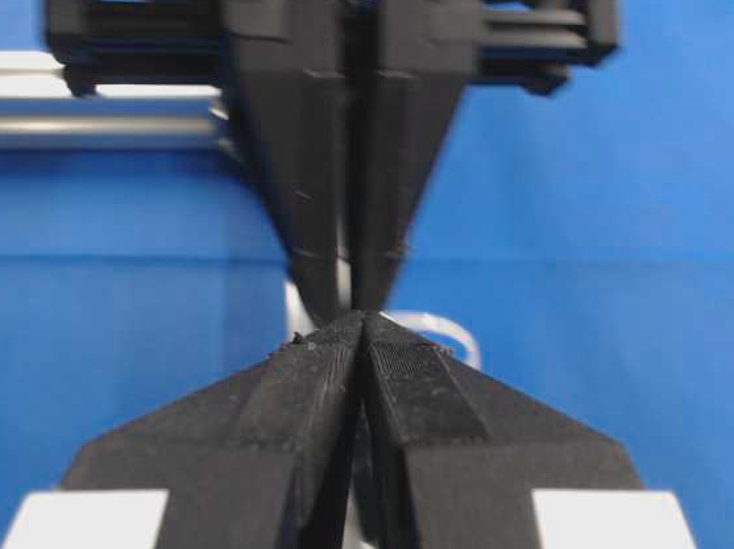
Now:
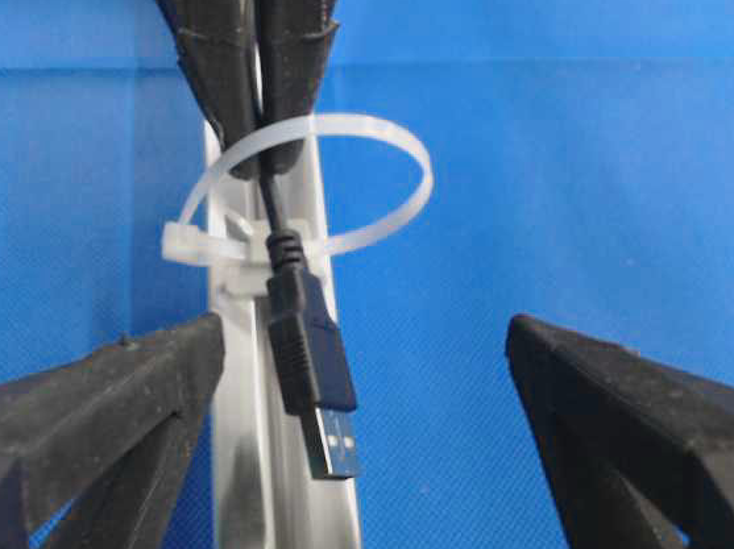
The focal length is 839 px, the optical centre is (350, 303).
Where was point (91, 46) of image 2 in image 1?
[194, 237]
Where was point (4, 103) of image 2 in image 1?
[123, 281]
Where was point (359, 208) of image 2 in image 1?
hidden
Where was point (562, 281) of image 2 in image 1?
hidden
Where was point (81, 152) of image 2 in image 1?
[185, 324]
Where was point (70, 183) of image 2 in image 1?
[176, 350]
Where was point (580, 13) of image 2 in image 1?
[594, 222]
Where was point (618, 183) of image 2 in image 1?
[628, 365]
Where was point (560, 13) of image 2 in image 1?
[577, 222]
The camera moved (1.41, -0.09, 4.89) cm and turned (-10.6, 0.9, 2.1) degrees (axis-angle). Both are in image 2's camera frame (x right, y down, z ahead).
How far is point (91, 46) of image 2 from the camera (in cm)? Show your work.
Same point in image 1: (194, 237)
Lens distortion: small
Without the rotation = (194, 237) rotated by (10.6, -0.9, -2.1) degrees = (170, 83)
Disparity in x = 170 - 91 = 79 px
Pixels from centre = 170 - 350 = -180 px
Depth = (focal length × move right - pixels from centre × move ahead) / disparity = (839 × 1.41 - (-180) × 4.89) / 79 = (1182.99 - (-880.2)) / 79 = 2063.19 / 79 = 26.1 cm
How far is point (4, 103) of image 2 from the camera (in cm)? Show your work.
Same point in image 1: (123, 281)
Lens distortion: small
Without the rotation = (123, 281) rotated by (10.6, -0.9, -2.1) degrees = (100, 132)
Disparity in x = 100 - 4 = 96 px
Pixels from centre = 100 - 350 = -250 px
Depth = (focal length × move right - pixels from centre × move ahead) / disparity = (839 × 1.41 - (-250) × 4.89) / 96 = (1182.99 - (-1222.5)) / 96 = 2405.49 / 96 = 25.1 cm
